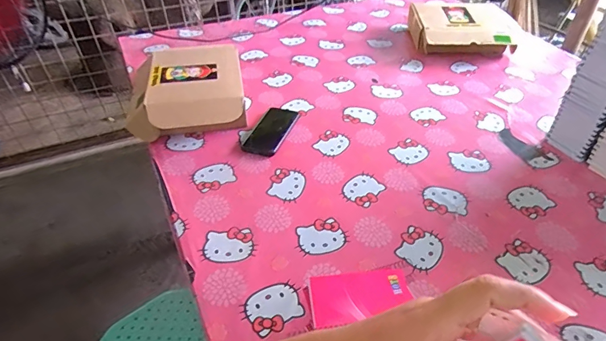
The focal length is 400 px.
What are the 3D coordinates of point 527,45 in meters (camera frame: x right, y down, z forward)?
(0.647, -0.359, 1.126)

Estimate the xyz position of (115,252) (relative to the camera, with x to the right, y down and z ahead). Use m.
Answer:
(-0.764, 0.338, 1.655)

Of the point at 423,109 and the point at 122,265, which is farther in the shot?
the point at 122,265

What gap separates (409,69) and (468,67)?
0.575ft

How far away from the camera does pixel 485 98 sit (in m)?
0.994

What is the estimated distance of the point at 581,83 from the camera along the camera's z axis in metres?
0.748

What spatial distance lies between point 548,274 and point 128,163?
1.382m

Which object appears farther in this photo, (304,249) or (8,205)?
(8,205)

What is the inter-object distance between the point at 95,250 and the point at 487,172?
1491mm

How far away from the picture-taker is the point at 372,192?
749 mm

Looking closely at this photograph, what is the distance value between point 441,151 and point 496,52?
540mm

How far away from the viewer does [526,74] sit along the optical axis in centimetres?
111.0

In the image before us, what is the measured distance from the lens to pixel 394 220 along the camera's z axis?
0.686m

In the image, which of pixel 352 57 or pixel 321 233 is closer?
pixel 321 233

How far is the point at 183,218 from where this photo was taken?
27.90 inches

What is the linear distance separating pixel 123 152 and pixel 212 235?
1.012m

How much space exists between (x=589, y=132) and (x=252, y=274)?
709mm

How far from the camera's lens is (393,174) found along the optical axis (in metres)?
0.784

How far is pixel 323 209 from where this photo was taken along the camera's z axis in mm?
709

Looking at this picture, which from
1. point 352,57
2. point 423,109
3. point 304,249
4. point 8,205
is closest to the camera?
point 304,249

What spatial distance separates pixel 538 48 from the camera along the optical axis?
1122 millimetres

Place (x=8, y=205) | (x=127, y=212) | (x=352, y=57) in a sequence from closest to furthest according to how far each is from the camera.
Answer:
(x=352, y=57)
(x=8, y=205)
(x=127, y=212)

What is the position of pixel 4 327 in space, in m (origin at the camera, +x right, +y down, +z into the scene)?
(-1.157, 0.613, 1.582)
